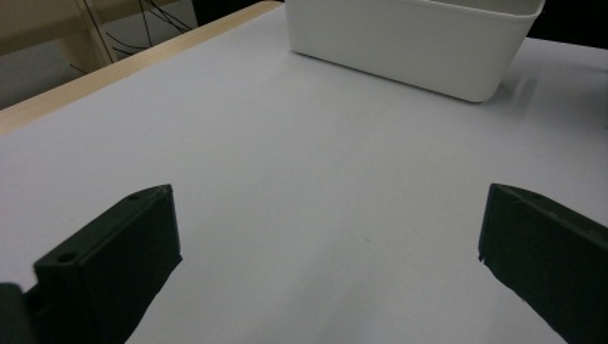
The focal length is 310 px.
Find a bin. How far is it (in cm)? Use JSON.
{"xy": [418, 43], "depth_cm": 33.0}
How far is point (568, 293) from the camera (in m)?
0.066
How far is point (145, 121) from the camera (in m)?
0.326
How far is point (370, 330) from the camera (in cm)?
18.0
